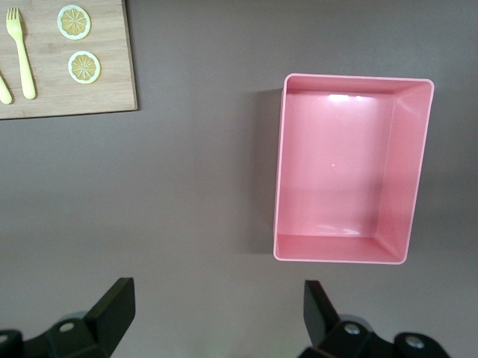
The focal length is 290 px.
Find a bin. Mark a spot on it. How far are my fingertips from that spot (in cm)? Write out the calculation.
Where the fingertips would meet: at (221, 285), depth ≈ 16.4 cm
Bin: at (410, 180), depth ≈ 51.1 cm
Ahead = object depth − fingertip depth = 51.1 − 16.4 = 34.7 cm
Right of the fingertips ≈ 31.2 cm
Down from the fingertips ≈ -6.0 cm
Distance = √(ahead² + right² + down²) = √(34.7² + 31.2² + (-6.0)²) = 47.0 cm
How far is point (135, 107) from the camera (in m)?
0.56
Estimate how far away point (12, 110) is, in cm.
55.7
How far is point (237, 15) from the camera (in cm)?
53.2
